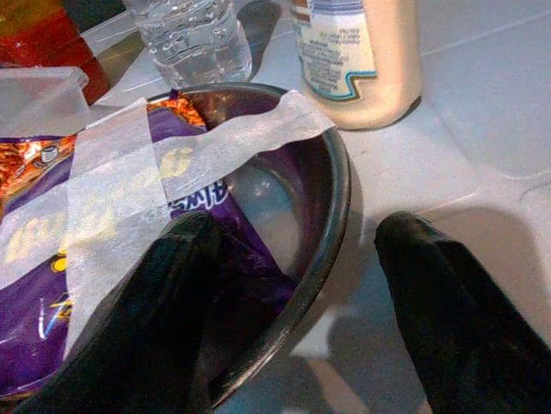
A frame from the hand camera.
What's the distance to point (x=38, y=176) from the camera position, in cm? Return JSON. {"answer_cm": 14.2}
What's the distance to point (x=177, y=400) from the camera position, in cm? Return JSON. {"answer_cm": 7.0}
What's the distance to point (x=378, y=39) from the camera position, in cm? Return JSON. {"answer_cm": 13.4}
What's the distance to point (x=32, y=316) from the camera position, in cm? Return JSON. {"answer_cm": 10.3}
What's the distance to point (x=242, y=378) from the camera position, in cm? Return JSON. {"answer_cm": 7.6}
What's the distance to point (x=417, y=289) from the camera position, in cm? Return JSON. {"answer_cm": 7.9}
